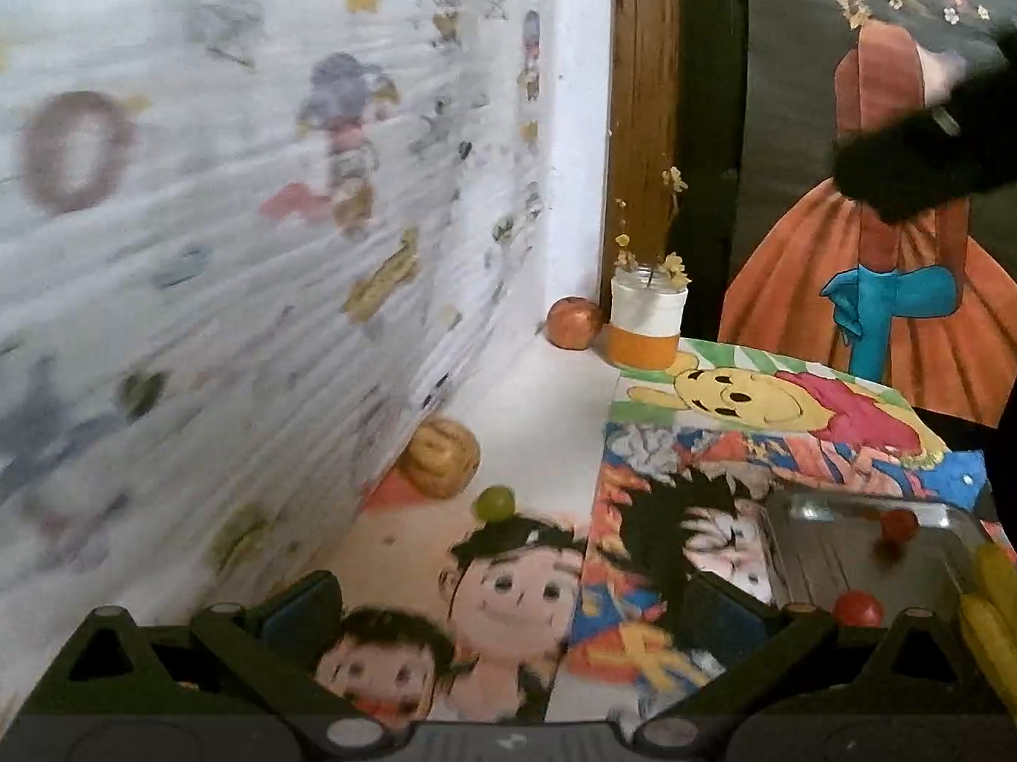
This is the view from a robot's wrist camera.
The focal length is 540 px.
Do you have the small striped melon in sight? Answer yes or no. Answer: yes
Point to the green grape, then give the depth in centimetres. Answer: 495,503, 33 cm
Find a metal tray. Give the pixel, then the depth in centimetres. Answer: 818,567, 30 cm
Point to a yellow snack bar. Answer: not in view
